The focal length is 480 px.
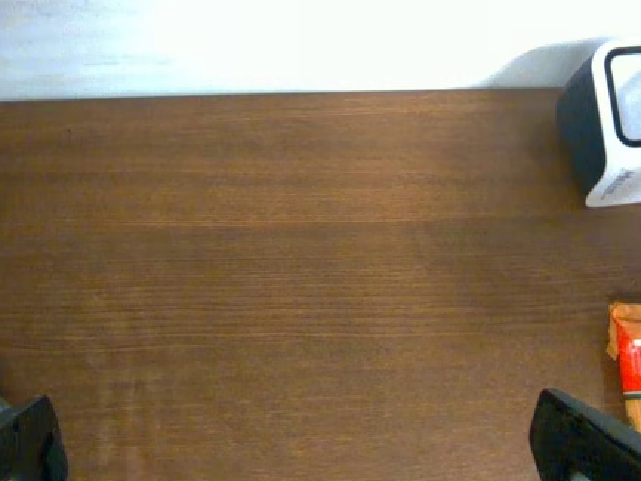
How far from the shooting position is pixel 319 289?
405 millimetres

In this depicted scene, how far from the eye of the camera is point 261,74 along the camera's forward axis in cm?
46.9

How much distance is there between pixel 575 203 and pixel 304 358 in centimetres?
28.7

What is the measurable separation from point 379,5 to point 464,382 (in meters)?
0.32

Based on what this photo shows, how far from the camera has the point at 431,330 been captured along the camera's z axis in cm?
39.5

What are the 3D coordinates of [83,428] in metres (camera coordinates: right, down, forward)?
(-0.179, 0.142, 0.350)

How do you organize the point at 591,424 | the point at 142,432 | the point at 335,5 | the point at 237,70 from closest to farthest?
the point at 591,424 → the point at 142,432 → the point at 335,5 → the point at 237,70

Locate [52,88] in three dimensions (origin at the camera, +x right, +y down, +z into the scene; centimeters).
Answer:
(-26.6, -15.1, 46.6)

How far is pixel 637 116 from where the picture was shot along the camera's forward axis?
40.6 cm

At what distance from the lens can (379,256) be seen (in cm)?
42.0

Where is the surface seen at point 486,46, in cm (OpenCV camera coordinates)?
(15.3, -17.9, 45.3)

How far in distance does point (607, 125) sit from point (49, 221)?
0.49 meters

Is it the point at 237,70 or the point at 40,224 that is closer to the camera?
the point at 40,224

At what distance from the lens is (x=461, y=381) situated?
37.9cm

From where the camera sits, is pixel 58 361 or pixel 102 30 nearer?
pixel 58 361

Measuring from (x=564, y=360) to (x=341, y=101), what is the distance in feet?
1.01

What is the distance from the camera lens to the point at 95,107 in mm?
472

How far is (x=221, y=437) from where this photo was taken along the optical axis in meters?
0.35

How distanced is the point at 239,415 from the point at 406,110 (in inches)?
12.85

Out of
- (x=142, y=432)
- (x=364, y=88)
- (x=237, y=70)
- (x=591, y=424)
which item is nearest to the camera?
(x=591, y=424)

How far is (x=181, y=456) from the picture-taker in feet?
1.13

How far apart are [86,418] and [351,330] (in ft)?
0.71

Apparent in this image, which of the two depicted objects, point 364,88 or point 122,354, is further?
point 364,88
